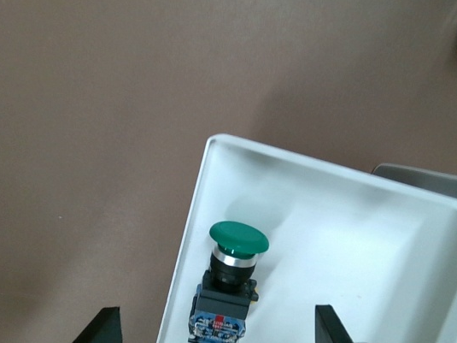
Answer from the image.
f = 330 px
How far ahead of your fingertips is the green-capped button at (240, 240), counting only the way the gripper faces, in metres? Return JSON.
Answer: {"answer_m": 0.039}
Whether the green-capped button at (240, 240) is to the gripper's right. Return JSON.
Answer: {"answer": true}
